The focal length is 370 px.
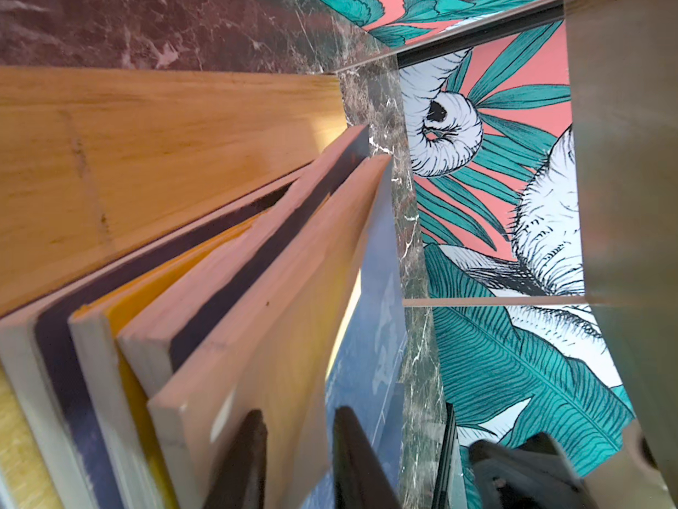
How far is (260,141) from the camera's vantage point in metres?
0.198

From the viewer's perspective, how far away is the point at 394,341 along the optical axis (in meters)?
0.241

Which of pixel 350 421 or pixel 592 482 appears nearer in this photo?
pixel 350 421

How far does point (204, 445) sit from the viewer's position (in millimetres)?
76

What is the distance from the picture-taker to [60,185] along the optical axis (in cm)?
10.1

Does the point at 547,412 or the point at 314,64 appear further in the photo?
the point at 547,412

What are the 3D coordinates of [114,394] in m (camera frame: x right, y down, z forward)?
(-0.054, 0.031, 0.086)

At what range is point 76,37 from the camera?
0.451 feet

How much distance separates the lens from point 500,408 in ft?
2.880

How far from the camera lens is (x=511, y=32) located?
662 mm

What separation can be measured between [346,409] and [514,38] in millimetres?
774

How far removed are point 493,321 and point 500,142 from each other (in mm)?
344

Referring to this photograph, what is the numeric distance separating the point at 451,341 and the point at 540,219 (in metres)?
0.305

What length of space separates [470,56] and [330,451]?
758 mm

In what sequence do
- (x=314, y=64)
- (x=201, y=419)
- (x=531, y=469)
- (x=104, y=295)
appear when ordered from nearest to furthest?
(x=201, y=419) < (x=104, y=295) < (x=531, y=469) < (x=314, y=64)

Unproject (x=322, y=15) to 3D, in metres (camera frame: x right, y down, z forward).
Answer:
(-0.018, -0.238, 0.373)

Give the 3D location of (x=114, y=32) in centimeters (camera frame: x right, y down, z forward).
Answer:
(-10.5, -9.7, 15.3)

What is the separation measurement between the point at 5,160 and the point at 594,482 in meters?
0.373

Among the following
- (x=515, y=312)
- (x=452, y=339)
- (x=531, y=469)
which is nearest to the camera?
(x=531, y=469)

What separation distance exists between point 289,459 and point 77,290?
71mm

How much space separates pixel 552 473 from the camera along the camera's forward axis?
0.280m

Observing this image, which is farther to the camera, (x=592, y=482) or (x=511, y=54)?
(x=511, y=54)

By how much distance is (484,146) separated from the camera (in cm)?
74.3
